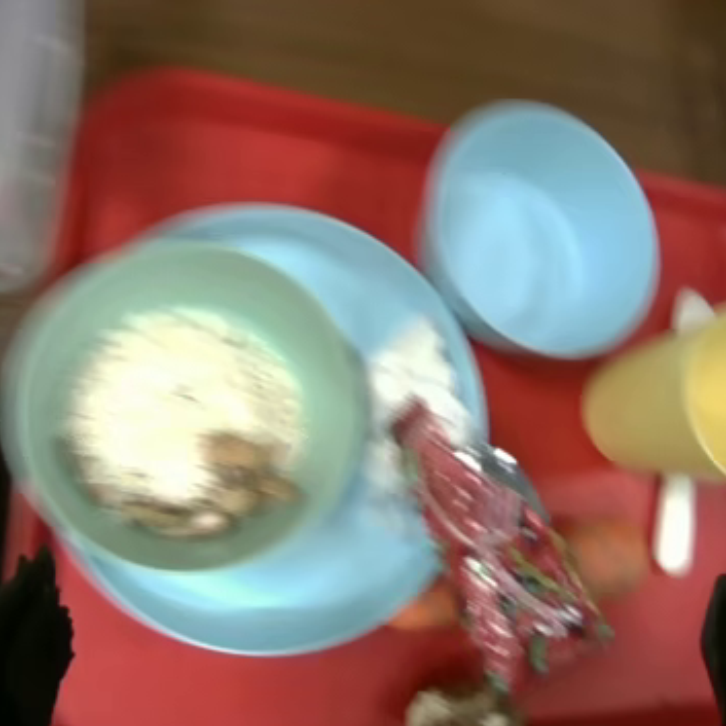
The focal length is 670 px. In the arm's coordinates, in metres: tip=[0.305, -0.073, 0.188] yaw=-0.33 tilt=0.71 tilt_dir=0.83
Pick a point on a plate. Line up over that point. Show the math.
Plate: pixel (286, 605)
Where the gripper would land: (241, 541)
Gap right in the image: about 0.025 m
Gap up in the image: about -0.030 m
Image right, in the arm's axes = (cos(yaw), sin(yaw)) = (cos(-0.33), sin(-0.33)) = (0.946, -0.324)
Image up, in the arm's axes = (-sin(yaw), cos(yaw)) = (0.324, 0.946)
Move = gap right * image right + gap up * image up = 0.025 * (0.946, -0.324) + (-0.030) * (0.324, 0.946) = (0.014, -0.036) m
Goal = tip + move = (0.305, -0.073) + (0.014, -0.036) = (0.319, -0.109) m
Distance to move = sqrt(0.014^2 + (-0.036)^2) = 0.039 m
Already lined up (within 0.02 m)? 0.039 >= 0.02, so no
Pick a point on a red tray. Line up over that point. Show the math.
Red tray: pixel (194, 140)
Where the gripper would land: (241, 541)
Gap right in the image: about -0.025 m
Gap up in the image: about 0.174 m
Image right, in the arm's axes = (cos(yaw), sin(yaw)) = (cos(-0.33), sin(-0.33)) = (0.946, -0.324)
Image up, in the arm's axes = (-sin(yaw), cos(yaw)) = (0.324, 0.946)
Move = gap right * image right + gap up * image up = -0.025 * (0.946, -0.324) + 0.174 * (0.324, 0.946) = (0.033, 0.173) m
Goal = tip + move = (0.305, -0.073) + (0.033, 0.173) = (0.338, 0.100) m
Distance to move = sqrt(0.033^2 + 0.173^2) = 0.176 m
Already lined up (within 0.02 m)? 0.176 >= 0.02, so no
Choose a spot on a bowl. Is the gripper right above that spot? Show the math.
Bowl: pixel (186, 276)
Where the gripper would land: (241, 541)
Gap right in the image: about -0.025 m
Gap up in the image: about 0.100 m
Image right, in the arm's axes = (cos(yaw), sin(yaw)) = (cos(-0.33), sin(-0.33)) = (0.946, -0.324)
Image up, in the arm's axes = (-sin(yaw), cos(yaw)) = (0.324, 0.946)
Move = gap right * image right + gap up * image up = -0.025 * (0.946, -0.324) + 0.100 * (0.324, 0.946) = (0.009, 0.103) m
Goal = tip + move = (0.305, -0.073) + (0.009, 0.103) = (0.314, 0.030) m
Distance to move = sqrt(0.009^2 + 0.103^2) = 0.103 m
Lined up (within 0.02 m)? 0.103 >= 0.02, so no
